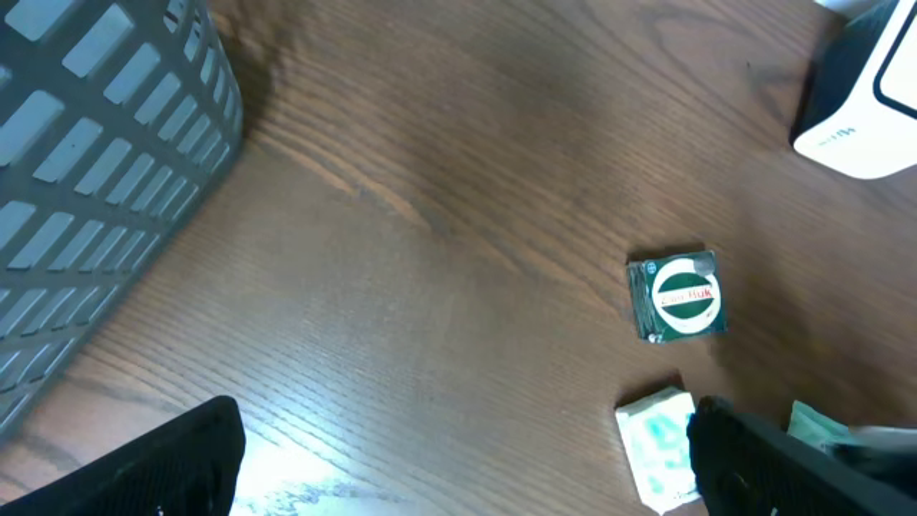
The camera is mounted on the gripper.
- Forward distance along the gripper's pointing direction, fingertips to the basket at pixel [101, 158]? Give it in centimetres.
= 10.9
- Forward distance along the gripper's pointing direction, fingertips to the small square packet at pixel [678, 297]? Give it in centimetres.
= 22.9
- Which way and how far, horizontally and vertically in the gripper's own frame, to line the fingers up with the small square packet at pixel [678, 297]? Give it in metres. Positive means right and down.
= (0.162, 0.106)
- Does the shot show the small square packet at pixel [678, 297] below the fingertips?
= no
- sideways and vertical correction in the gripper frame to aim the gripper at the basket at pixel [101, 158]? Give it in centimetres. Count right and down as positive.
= (-14.1, -2.8)
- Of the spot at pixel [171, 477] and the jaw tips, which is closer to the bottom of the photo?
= the spot at pixel [171, 477]
